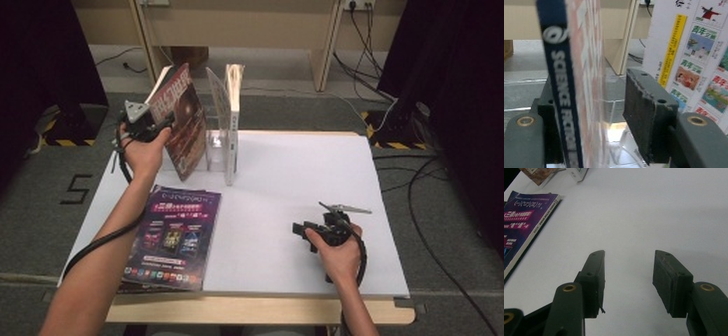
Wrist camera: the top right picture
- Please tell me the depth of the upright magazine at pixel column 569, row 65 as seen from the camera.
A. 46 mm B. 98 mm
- A
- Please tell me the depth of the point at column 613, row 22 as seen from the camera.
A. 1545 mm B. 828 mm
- A
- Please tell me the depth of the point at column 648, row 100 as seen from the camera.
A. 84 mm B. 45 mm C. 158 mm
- A
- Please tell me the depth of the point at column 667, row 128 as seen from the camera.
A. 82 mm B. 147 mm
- A
